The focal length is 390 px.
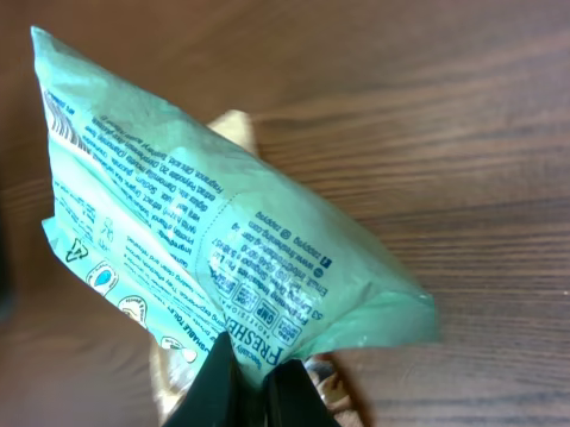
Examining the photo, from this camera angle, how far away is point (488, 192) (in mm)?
200

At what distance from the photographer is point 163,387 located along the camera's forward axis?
0.921ft

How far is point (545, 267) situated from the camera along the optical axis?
0.191m

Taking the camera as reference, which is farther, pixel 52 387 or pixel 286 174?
pixel 52 387

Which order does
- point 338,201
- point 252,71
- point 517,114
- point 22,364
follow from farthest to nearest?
point 22,364 → point 252,71 → point 338,201 → point 517,114

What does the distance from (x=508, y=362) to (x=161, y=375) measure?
226 millimetres

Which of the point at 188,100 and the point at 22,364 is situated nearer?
the point at 188,100

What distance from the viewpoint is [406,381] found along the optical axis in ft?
0.740

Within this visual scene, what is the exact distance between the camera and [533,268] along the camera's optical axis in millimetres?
194

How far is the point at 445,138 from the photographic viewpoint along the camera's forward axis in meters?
0.207

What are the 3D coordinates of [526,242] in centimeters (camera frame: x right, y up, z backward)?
(11.7, -1.4, -19.4)

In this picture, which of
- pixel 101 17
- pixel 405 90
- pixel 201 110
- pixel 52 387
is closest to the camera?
pixel 405 90

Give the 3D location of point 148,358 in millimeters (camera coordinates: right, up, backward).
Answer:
(-117, -124, -323)

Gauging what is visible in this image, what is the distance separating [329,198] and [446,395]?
0.127m

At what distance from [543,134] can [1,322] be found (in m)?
0.548

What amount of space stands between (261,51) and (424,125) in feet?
0.377

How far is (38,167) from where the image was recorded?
378mm

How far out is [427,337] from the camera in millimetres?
211

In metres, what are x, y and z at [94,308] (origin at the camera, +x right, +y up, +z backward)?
(-0.180, -0.090, -0.352)

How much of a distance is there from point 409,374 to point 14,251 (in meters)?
0.420

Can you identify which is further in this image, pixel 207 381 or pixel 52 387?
pixel 52 387

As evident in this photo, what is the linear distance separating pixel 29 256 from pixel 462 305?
0.415 meters

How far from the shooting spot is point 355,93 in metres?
0.226
